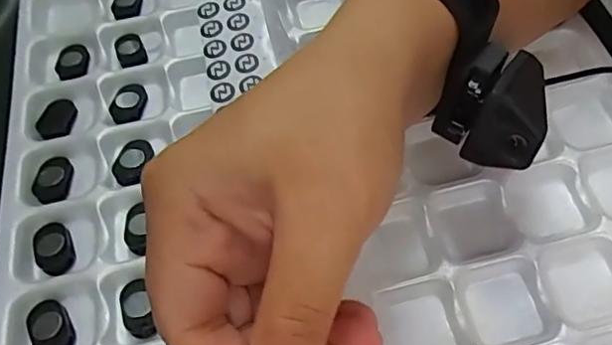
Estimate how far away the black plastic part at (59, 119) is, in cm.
33.6
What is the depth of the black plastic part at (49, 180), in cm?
31.5
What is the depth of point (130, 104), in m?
0.338
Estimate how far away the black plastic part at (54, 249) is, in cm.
29.2
